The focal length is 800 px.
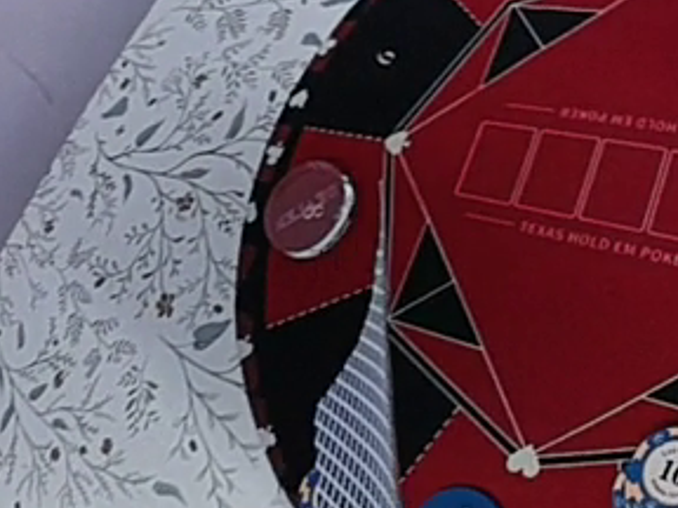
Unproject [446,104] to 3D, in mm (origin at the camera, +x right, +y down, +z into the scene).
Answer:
(62, -87, 460)

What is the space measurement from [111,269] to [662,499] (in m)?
0.417

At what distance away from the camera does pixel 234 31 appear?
0.604m

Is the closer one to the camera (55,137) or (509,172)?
(509,172)

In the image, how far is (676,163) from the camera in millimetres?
368

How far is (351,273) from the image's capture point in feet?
1.492

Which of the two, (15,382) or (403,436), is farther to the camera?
(15,382)

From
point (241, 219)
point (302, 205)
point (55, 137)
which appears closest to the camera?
point (302, 205)

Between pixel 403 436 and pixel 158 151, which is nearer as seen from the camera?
pixel 403 436

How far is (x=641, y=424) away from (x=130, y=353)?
13.44 inches

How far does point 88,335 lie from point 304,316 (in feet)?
0.644

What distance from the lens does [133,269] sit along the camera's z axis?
22.34 inches

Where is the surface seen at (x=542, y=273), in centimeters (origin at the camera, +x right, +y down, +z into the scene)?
(10.0, 1.0, 38.9)

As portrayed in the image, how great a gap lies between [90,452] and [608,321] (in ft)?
1.166

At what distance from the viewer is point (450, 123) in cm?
45.5

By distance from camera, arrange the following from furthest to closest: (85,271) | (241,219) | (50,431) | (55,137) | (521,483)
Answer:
(55,137) > (85,271) > (50,431) > (241,219) > (521,483)

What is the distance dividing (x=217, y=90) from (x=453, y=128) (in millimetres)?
213

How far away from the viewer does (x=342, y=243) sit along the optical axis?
18.36 inches

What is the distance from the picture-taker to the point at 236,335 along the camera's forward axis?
486 mm

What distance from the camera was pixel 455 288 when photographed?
1.359 feet

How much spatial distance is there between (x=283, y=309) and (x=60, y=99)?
0.391 m

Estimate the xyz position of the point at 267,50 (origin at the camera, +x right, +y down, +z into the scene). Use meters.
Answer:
(-0.053, -0.148, 0.573)

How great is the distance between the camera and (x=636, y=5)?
0.411 m
